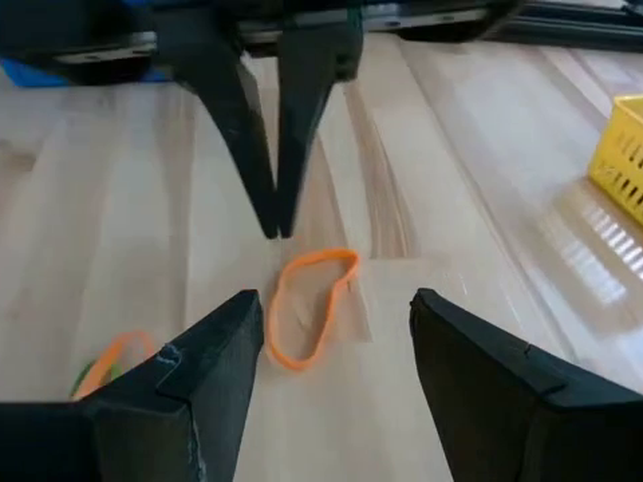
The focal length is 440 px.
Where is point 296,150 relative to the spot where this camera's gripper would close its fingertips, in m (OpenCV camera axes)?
(-0.015, -0.052, 0.053)

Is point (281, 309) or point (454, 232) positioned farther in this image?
point (454, 232)

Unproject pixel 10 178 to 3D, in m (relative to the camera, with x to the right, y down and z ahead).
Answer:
(-0.175, -0.035, 0.236)

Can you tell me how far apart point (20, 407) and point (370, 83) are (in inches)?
14.51

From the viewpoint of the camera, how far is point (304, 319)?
0.211 metres

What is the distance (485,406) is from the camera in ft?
0.244

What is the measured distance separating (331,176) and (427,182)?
0.213 feet

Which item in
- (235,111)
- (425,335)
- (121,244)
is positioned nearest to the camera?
(425,335)

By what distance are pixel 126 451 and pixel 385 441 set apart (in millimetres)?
161

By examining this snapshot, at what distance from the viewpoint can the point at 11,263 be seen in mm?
203

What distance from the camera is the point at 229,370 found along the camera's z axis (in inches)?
2.93

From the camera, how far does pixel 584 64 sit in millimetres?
457

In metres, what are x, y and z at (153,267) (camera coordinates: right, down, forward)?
(-0.084, 0.013, 0.215)

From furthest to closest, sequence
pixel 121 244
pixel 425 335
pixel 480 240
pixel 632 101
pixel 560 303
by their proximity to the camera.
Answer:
pixel 632 101 → pixel 480 240 → pixel 560 303 → pixel 121 244 → pixel 425 335

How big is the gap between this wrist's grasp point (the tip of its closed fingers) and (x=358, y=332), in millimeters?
105

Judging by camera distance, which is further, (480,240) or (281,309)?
(480,240)

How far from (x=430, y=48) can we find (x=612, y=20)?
26.0 cm

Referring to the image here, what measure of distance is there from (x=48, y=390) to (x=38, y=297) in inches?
1.83

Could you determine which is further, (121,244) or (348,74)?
(121,244)

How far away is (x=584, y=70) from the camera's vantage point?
0.450m

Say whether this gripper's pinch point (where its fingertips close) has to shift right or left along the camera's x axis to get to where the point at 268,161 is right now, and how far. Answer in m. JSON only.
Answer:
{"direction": "left", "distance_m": 0.027}

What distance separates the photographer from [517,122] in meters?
0.363

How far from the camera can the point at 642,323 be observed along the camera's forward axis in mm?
243

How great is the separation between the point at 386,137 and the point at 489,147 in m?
0.080

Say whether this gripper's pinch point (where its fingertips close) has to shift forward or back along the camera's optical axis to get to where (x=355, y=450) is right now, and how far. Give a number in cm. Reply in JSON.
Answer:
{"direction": "forward", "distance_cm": 6.6}

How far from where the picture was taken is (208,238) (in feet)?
0.762

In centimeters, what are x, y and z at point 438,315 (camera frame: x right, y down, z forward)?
(2.4, 1.5, 9.1)
